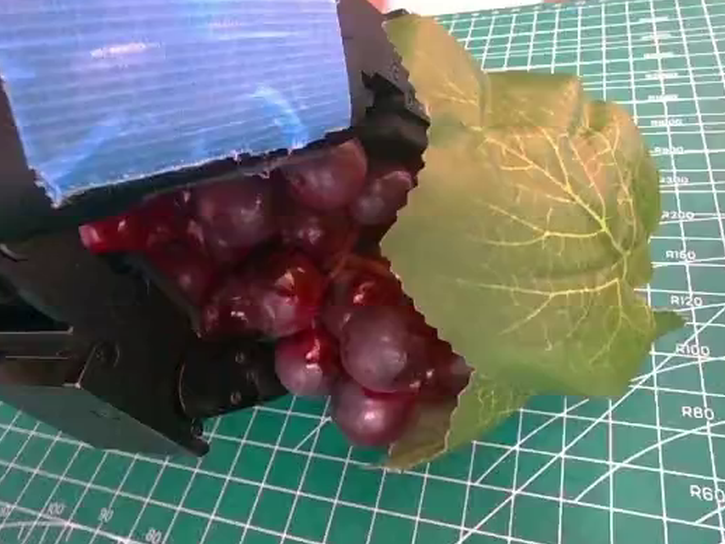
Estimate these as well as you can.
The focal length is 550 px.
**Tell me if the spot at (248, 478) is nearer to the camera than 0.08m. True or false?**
false

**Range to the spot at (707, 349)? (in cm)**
13cm

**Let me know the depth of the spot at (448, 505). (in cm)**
12cm

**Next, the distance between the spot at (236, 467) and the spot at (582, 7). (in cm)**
24cm

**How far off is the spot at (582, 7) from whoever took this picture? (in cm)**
25cm

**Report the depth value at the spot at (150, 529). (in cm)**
13cm

